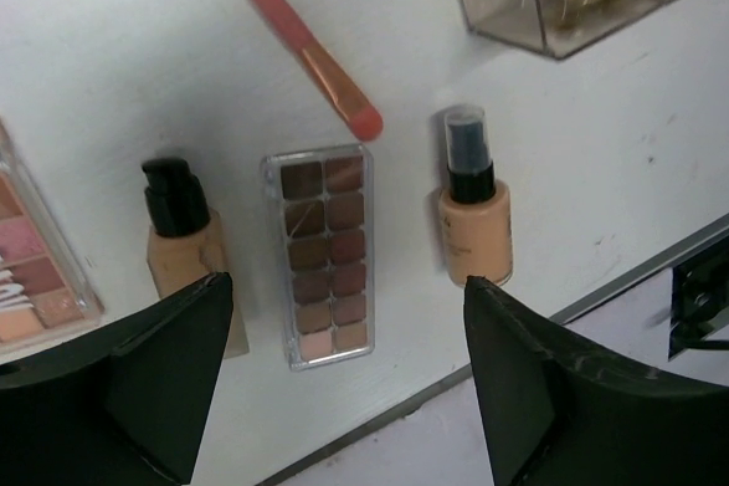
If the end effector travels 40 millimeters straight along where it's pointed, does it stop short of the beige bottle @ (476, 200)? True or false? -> True
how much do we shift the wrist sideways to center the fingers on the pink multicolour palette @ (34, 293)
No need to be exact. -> Estimate: 141 millimeters left.
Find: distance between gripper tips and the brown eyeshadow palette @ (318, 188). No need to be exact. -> About 96 millimeters straight-line.
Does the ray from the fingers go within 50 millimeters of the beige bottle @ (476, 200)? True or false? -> False
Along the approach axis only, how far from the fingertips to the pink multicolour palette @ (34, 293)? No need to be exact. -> 31 millimeters.
